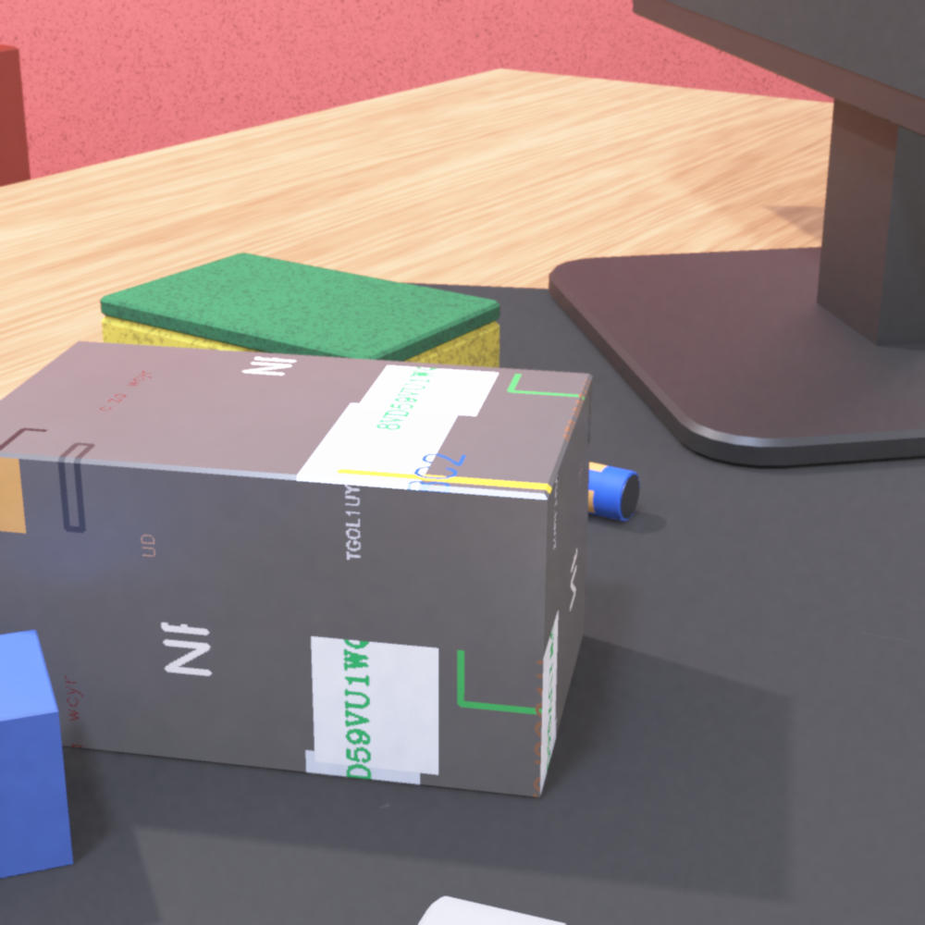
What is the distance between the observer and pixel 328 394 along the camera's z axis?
37.2 cm

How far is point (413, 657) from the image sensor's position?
0.338 m

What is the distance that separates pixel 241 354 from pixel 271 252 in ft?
1.200

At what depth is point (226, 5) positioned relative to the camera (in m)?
2.925

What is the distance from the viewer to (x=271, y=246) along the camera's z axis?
0.767 metres

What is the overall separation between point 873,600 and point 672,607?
0.052m

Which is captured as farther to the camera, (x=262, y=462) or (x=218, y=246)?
(x=218, y=246)

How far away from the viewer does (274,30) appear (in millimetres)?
2960

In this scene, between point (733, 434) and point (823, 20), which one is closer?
point (733, 434)

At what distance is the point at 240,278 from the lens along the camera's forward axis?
22.31 inches

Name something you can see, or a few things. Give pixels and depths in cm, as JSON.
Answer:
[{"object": "box", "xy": [301, 559], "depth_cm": 33.4}]

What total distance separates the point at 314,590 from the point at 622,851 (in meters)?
0.079

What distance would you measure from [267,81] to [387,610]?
2.766m

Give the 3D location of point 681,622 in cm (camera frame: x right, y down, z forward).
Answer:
(5.4, 4.0, 41.8)

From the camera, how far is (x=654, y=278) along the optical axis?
0.676 metres

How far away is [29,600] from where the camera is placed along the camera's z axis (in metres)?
0.350

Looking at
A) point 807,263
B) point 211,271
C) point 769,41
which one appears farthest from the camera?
point 807,263

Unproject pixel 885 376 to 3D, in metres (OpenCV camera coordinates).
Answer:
(0.141, -0.029, 0.564)
